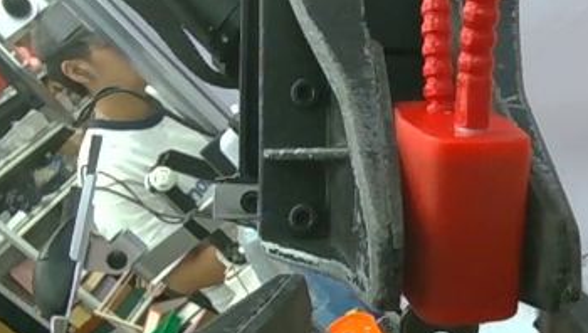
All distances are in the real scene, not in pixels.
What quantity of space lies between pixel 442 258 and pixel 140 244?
2.717ft

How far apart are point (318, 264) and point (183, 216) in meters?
0.725

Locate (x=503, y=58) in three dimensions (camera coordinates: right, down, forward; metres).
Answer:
(0.042, -0.022, 0.141)

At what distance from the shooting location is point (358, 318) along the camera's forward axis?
2.986 ft

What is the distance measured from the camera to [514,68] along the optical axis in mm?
137

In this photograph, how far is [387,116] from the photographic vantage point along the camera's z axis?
0.126 metres

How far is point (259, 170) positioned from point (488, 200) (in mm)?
84

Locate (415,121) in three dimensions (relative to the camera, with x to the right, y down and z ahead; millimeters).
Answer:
(20, -7, 115)

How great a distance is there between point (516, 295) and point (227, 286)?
4.798ft

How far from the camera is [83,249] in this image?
0.701 m

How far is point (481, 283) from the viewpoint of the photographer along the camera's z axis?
0.356 feet

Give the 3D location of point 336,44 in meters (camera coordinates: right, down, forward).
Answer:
(0.009, -0.023, 0.142)

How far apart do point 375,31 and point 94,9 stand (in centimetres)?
63.1

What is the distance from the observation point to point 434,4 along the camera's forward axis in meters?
0.127

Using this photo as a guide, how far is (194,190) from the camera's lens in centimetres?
86.1

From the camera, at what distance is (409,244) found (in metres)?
0.113

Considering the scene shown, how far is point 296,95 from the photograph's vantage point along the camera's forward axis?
176 millimetres

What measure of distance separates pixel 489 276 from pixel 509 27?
0.064 metres
